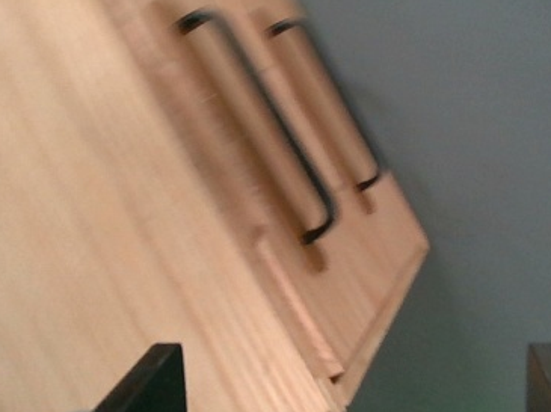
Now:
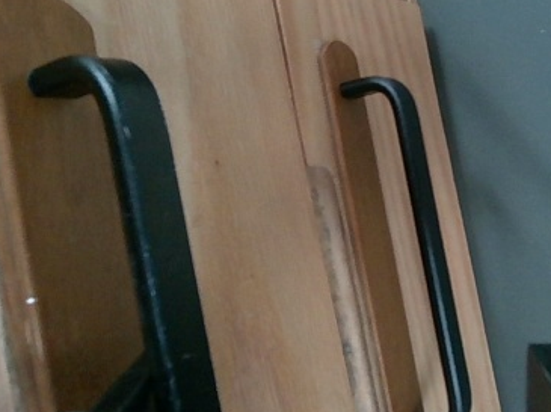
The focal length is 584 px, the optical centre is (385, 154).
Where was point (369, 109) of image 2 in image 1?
[286, 43]
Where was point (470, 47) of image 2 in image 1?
[327, 4]
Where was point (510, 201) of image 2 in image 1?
[376, 86]
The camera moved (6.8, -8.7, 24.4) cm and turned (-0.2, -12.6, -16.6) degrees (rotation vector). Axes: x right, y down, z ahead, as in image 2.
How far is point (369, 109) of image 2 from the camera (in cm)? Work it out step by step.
In image 1: (286, 43)
Lens distortion: small
With the camera's turn undone = (286, 43) rotated by (0.2, 12.6, 16.6) degrees = (449, 37)
Shift in x = 449 - 369 = 80 px
Pixels from centre = 449 - 385 = 64 px
Depth = (focal length * move right - pixels from centre * move ahead) / shift = (584 * 6.8 - 64 * 24.4) / 80 = (3971.2 - 1561.6) / 80 = 2409.6 / 80 = 30.1 cm
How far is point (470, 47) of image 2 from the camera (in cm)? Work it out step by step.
In image 1: (327, 4)
Lens distortion: small
With the camera's turn undone = (327, 4) rotated by (0.2, 12.6, 16.6) degrees = (500, 8)
Shift in y = 8 - 47 = -39 px
Pixels from centre = 8 - 154 = -146 px
Depth = (focal length * move down - pixels from centre * move ahead) / shift = (584 * (-8.7) - (-146) * 24.4) / (-39) = (-5080.8 - (-3562.4)) / (-39) = -1518.4 / (-39) = 38.9 cm
